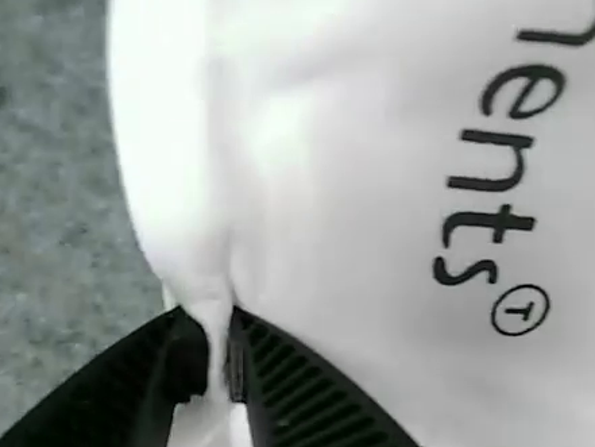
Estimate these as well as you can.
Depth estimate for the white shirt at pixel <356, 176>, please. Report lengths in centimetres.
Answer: 11.5
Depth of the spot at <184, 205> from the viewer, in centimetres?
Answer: 11.1
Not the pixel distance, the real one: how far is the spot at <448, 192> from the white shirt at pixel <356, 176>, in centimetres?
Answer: 1.8
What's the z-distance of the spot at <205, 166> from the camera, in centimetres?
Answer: 10.9
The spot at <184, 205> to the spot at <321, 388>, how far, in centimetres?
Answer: 4.0
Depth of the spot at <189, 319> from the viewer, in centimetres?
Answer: 11.8
